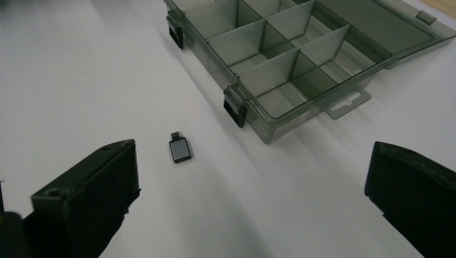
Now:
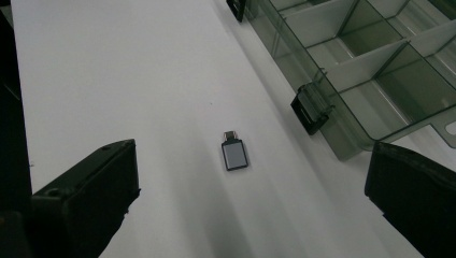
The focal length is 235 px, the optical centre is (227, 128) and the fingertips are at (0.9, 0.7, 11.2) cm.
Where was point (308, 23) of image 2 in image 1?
[230, 43]
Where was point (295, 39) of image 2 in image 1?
[216, 55]
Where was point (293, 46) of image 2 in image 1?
[216, 61]
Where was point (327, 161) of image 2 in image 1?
[255, 146]
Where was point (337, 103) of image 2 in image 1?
[249, 97]
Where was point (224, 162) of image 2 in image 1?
[171, 157]
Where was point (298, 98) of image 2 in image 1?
[225, 99]
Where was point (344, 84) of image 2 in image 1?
[264, 86]
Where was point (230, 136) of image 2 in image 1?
[176, 136]
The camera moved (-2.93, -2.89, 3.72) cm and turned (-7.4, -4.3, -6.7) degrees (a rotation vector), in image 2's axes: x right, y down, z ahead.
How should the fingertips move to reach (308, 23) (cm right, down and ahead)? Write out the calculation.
In image 1: (230, 43)
Lens distortion: small
With the camera's turn undone = (230, 43) rotated by (7.4, 4.3, 6.7) degrees = (261, 8)
Disparity in x = 261 - 308 = -47 px
Pixels from centre = 261 - 227 = 34 px
Depth = (focal length × move right - pixels from centre × move ahead) / disparity = (235 × (-2.93) - 34 × 3.72) / (-47) = (-688.55 - 126.48) / (-47) = -815.03 / (-47) = 17.3 cm
Right of the camera ≈ 6.0 cm
Down from the camera ≈ -7.9 cm
Offset = (right, down, depth) - fingertips = (6.0, -7.9, 17.3) - (0.9, 0.7, 11.2) = (5.1, -8.6, 6.1) cm
Between the fingers? no
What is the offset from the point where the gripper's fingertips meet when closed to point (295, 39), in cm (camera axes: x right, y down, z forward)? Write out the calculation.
In image 1: (216, 55)
Lens distortion: small
With the camera's turn undone = (216, 55) rotated by (7.4, 4.3, 6.7) degrees = (244, 20)
Disparity in x = 244 - 295 = -51 px
Pixels from centre = 244 - 227 = 17 px
Depth = (focal length × move right - pixels from centre × move ahead) / disparity = (235 × (-2.93) - 17 × 3.72) / (-51) = (-688.55 - 63.24) / (-51) = -751.79 / (-51) = 14.7 cm
Right of the camera = (x - centre x) × depth / focal length = (295 - 227) × 14.7 / 235 = 4.3 cm
Down from the camera = (y - centre y) × depth / focal length = (39 - 128) × 14.7 / 235 = -5.6 cm
Offset = (right, down, depth) - fingertips = (4.3, -5.6, 14.7) - (0.9, 0.7, 11.2) = (3.4, -6.3, 3.5) cm
Between the fingers? no
